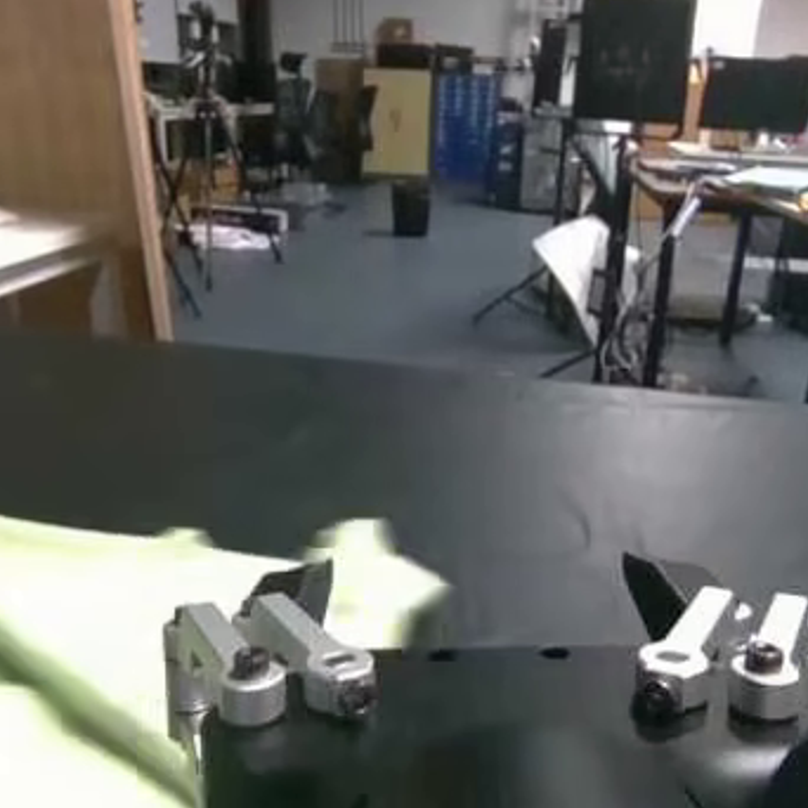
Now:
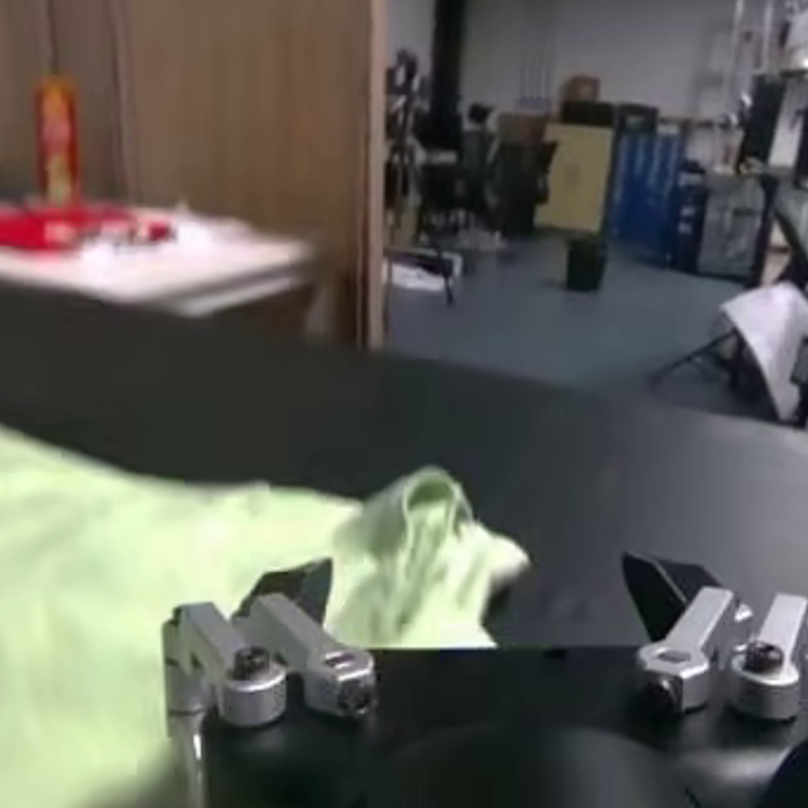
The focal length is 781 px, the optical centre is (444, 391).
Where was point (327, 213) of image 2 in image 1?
[103, 191]
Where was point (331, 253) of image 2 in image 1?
[111, 233]
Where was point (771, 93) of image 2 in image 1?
[555, 37]
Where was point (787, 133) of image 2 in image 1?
[567, 77]
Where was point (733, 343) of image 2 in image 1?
[546, 277]
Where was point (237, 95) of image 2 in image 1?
out of view
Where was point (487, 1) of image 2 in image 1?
out of view
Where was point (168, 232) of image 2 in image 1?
out of view
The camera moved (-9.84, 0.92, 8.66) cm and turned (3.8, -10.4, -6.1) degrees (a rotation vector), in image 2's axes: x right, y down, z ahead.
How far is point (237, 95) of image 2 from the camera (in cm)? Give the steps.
Match in image 1: out of view, so can't triangulate
Depth: about 147.9 cm
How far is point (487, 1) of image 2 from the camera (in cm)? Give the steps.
Match in image 1: out of view, so can't triangulate
Depth: about 724.8 cm
